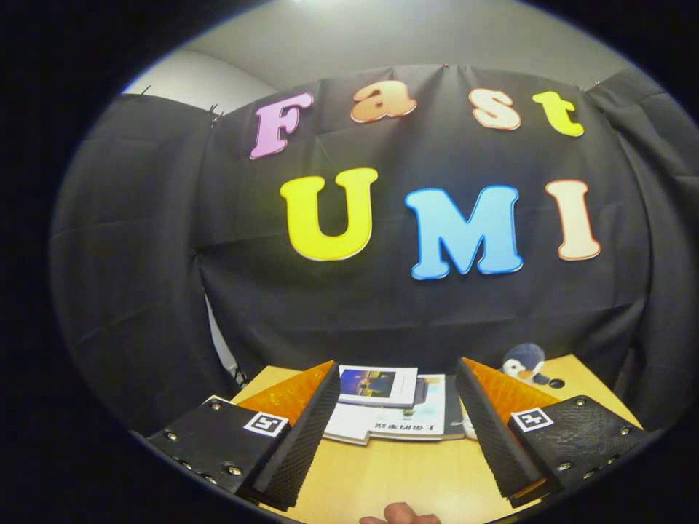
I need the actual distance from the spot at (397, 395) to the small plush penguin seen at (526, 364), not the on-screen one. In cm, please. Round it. roughly 31 cm
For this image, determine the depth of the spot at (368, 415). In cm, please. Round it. Close to 44 cm.
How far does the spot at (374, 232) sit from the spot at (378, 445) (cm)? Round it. I'd say 68 cm.
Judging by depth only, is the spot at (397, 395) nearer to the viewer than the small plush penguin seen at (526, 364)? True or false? false
